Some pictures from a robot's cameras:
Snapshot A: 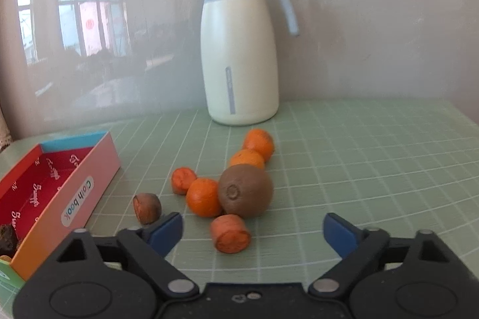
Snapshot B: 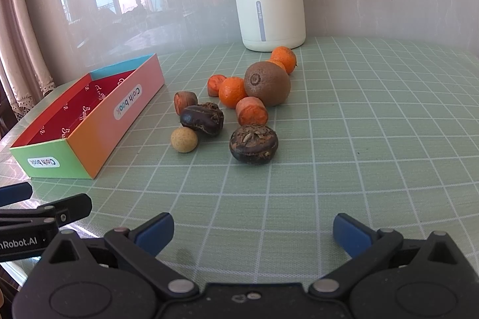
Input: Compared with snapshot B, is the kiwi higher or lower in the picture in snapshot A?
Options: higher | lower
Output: lower
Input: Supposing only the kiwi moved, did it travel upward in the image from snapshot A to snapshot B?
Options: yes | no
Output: yes
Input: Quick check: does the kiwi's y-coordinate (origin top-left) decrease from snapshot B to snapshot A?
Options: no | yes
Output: no
